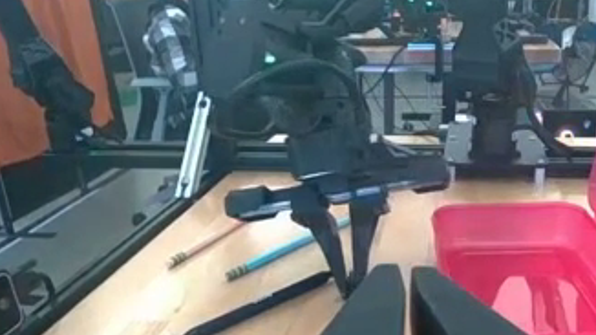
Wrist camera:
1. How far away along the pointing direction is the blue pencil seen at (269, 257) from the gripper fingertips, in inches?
15.6 in or so.
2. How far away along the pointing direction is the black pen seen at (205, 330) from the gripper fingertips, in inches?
10.8 in or so.
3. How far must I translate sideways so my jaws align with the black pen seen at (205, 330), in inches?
4.5 in left to line up with the black pen seen at (205, 330).
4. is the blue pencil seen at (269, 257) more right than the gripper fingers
No.
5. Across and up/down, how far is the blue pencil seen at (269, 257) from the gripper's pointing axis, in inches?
The alignment correction needed for the blue pencil seen at (269, 257) in the gripper's own frame is 3.2 in left and 6.9 in down.
